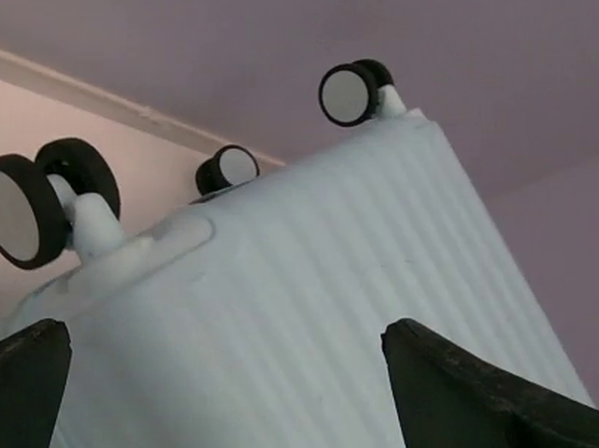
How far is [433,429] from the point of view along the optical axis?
112 mm

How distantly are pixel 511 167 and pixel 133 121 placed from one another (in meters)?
0.54

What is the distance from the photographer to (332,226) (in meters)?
0.34

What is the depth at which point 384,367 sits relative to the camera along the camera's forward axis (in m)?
0.33

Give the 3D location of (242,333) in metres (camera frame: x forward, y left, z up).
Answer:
(0.263, 0.026, -0.051)

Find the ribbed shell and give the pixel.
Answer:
[260,386]

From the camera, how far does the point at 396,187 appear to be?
41.7 cm

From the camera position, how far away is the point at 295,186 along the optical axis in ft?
1.11

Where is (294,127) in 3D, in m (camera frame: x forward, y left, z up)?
(0.692, 0.007, 0.113)

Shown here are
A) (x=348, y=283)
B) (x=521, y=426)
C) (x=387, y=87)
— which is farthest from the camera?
(x=387, y=87)

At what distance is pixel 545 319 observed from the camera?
519 millimetres

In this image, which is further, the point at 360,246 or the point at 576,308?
the point at 576,308

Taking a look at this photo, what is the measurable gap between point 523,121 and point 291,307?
1.821 ft

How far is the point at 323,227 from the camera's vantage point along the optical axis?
33.7 centimetres

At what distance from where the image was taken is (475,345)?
1.343 ft

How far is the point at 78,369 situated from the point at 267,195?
0.14m

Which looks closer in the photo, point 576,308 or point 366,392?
point 366,392

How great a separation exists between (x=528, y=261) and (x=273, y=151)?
41.9 centimetres
